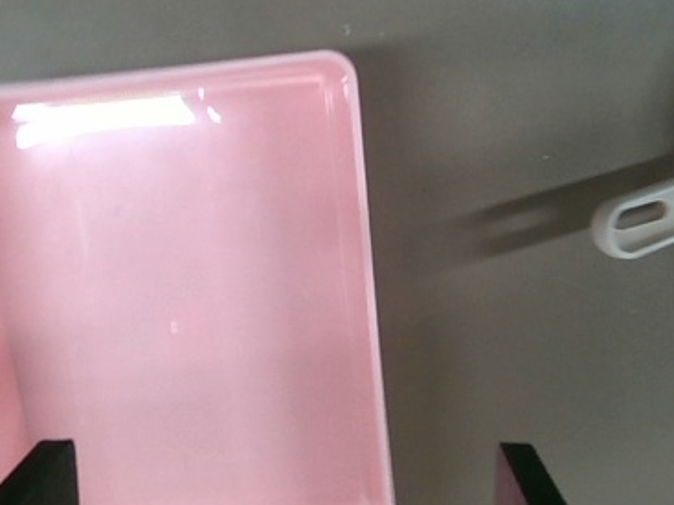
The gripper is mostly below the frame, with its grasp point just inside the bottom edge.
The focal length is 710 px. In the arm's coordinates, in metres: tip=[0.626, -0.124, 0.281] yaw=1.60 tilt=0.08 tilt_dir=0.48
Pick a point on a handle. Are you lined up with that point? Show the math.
Handle: pixel (662, 215)
Spot straight below the gripper: (297, 242)
Offset right in the image ~ 0.193 m
Offset up in the image ~ 0.023 m
Image right, in the arm's axes = (cos(yaw), sin(yaw)) = (cos(1.60), sin(1.60)) = (-0.029, 1.000)
Image up, in the arm's axes = (-sin(yaw), cos(yaw)) = (-1.000, -0.029)
Move = offset right * image right + offset up * image up = 0.193 * (-0.029, 1.000) + 0.023 * (-1.000, -0.029) = (-0.029, 0.192) m
Goal = tip + move = (0.626, -0.124) + (-0.029, 0.192) = (0.597, 0.068) m
Distance to move = sqrt((-0.029)**2 + 0.192**2) = 0.194 m
Lined up (within 0.02 m)? 0.194 >= 0.02, so no
